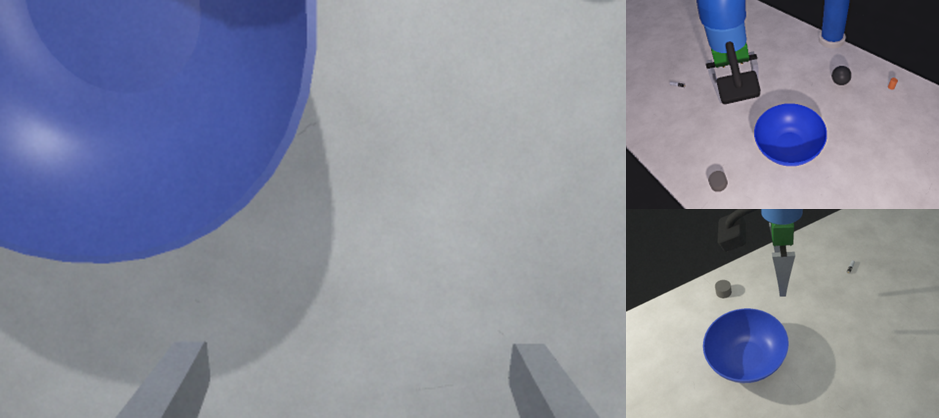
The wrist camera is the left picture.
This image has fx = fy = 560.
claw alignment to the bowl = 4.2 inches to the left / 2.4 inches up
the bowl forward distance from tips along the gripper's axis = 4.7 inches
